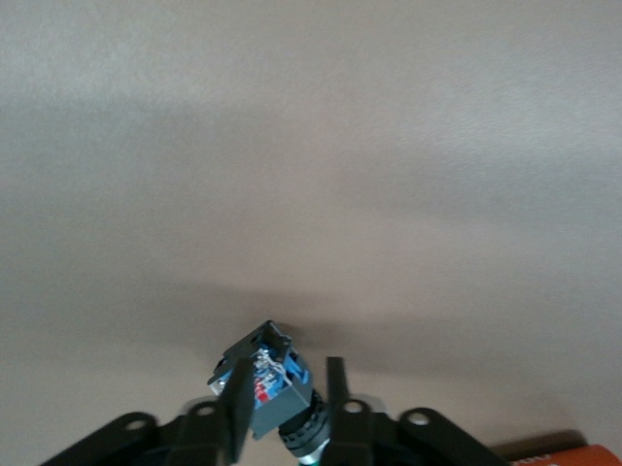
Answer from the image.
From this vantage point, how far off is point x=205, y=229? Tell me briefly. The depth at point x=205, y=229 is 18.3 centimetres.
Point x=184, y=109 is how far from the camera? Tell me briefly. The depth of point x=184, y=109 is 16.8 centimetres.
How far from the camera would you say point x=183, y=217 is? Tell me briefly. Point x=183, y=217 sits 18.1 centimetres from the camera.
At what distance from the camera does point x=205, y=389 appear? Answer in a sentence. From where the picture was taken, point x=205, y=389 is about 20.7 centimetres away.
